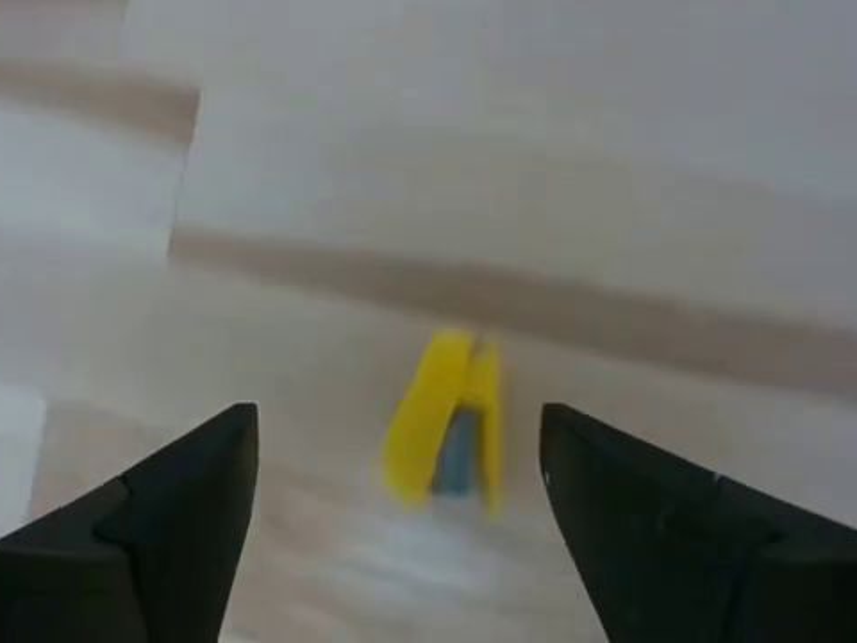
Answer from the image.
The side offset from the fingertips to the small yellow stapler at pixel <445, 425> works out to 0.010 m right.
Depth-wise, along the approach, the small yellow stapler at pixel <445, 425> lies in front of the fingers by 0.012 m.
